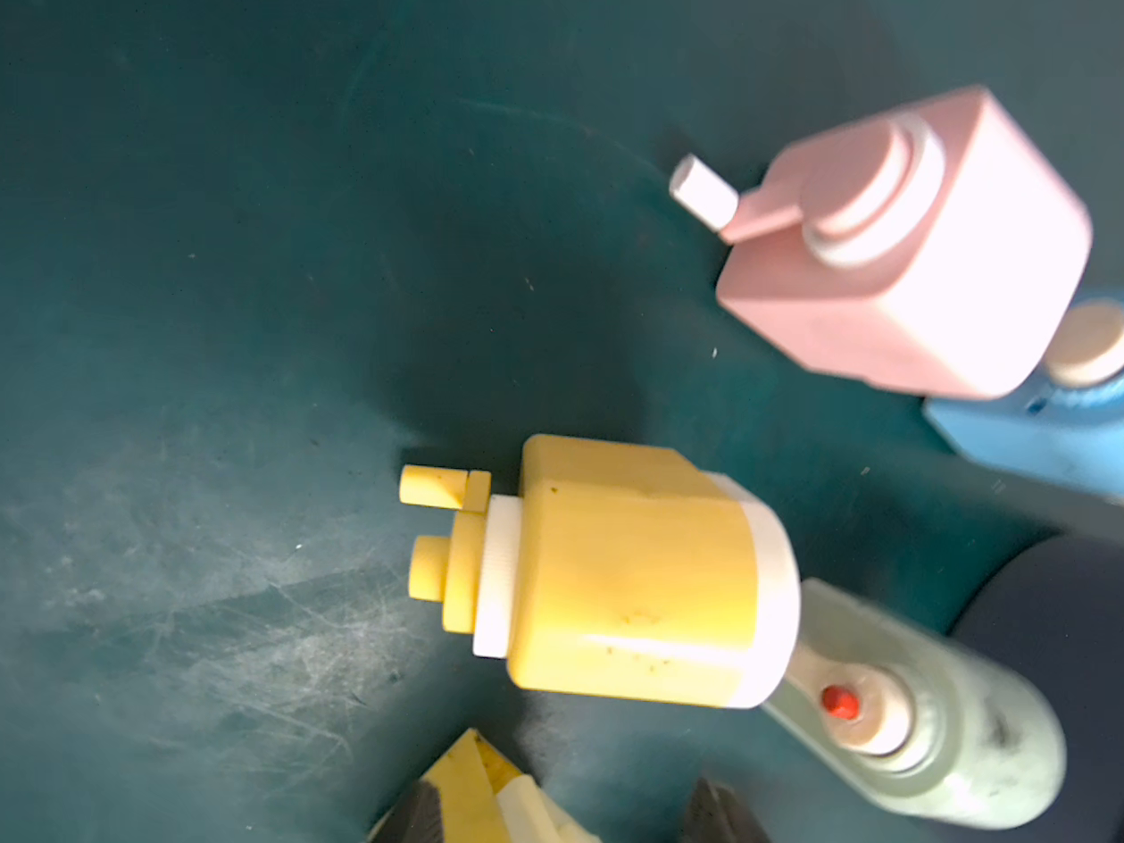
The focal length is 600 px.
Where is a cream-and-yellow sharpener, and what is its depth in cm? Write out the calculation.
Location: (620, 581)
Opposite edges: (414, 550), (798, 587)
Apparent size = √((798 - 414)² + (587 - 550)²) = 386 px
Actual size ≈ 8.5 cm
Distance from the camera = focal length · actual size / apparent size = 600 · 8.5 / 386 = 13.2 cm
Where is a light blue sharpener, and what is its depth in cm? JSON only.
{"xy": [1121, 421], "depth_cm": 20.2}
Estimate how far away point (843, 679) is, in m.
0.203
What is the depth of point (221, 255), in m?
0.152
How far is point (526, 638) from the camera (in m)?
0.123
